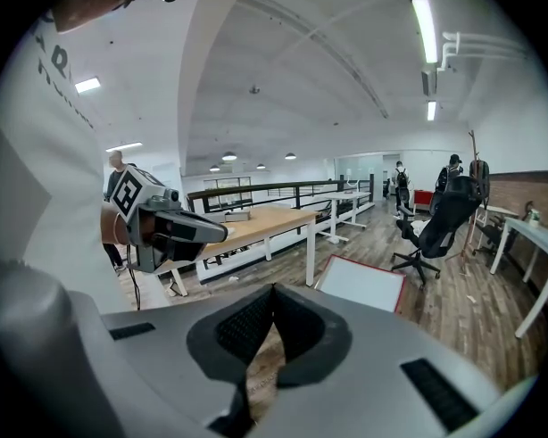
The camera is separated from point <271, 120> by 422 centimeters.
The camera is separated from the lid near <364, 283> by 49 centimeters.
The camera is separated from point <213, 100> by 263 centimeters.
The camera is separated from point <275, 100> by 309 centimeters.
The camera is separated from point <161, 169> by 409 centimeters.
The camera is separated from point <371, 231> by 238 centimeters.
